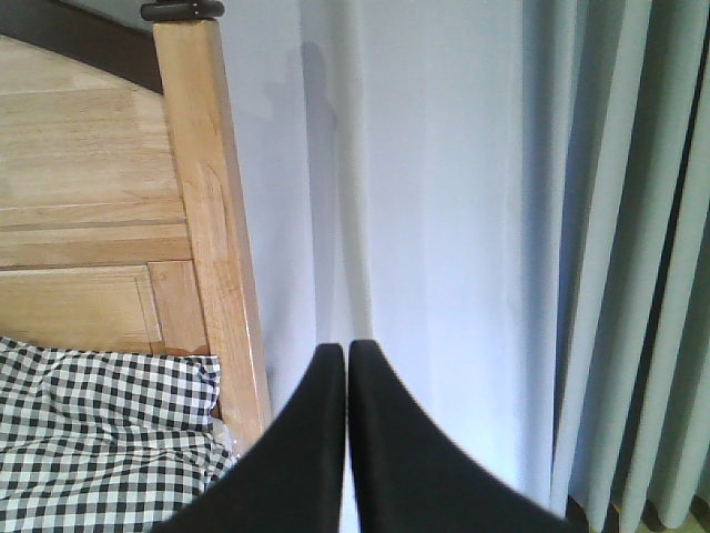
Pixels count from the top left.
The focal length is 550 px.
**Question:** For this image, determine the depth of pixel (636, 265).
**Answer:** It's roughly 900 mm from the lens.

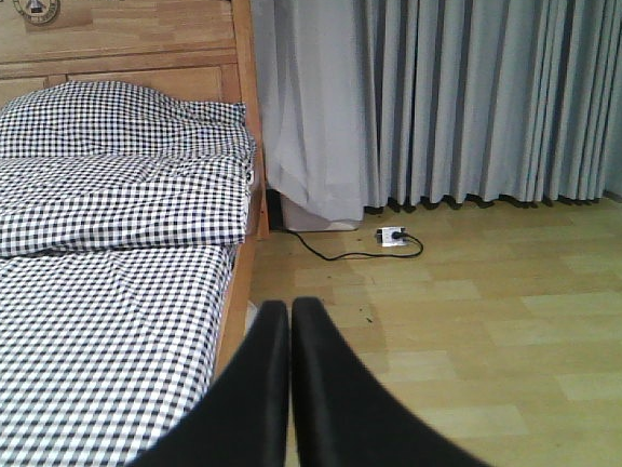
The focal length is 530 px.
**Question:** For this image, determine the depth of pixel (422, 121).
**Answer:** It's roughly 2232 mm from the lens.

